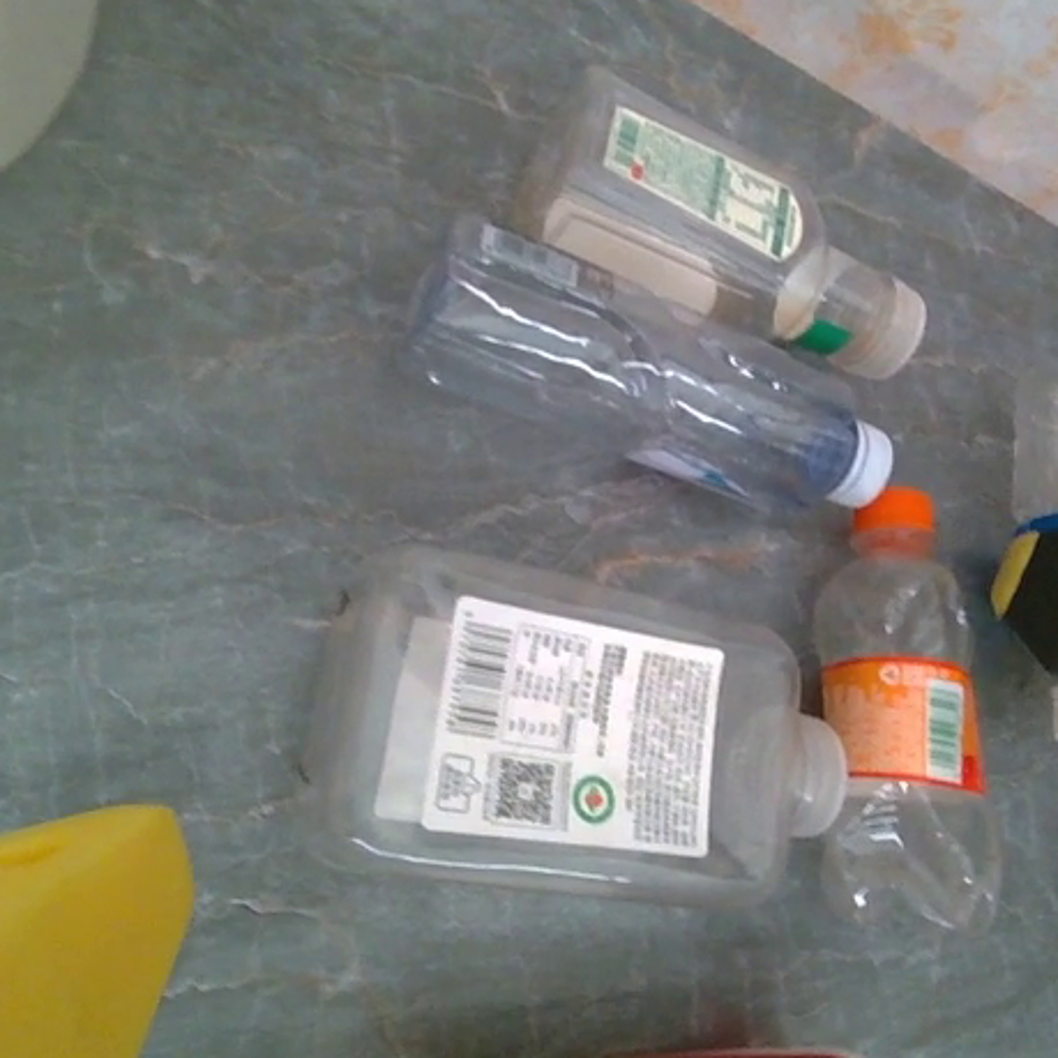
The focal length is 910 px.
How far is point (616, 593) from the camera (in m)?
0.27
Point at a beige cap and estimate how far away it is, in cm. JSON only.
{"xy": [886, 328], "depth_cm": 35.2}
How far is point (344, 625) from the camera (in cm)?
25.1
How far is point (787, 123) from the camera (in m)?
0.42
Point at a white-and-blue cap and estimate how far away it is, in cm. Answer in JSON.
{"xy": [865, 469], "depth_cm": 33.4}
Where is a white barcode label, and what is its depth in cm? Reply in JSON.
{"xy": [568, 722], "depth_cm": 24.9}
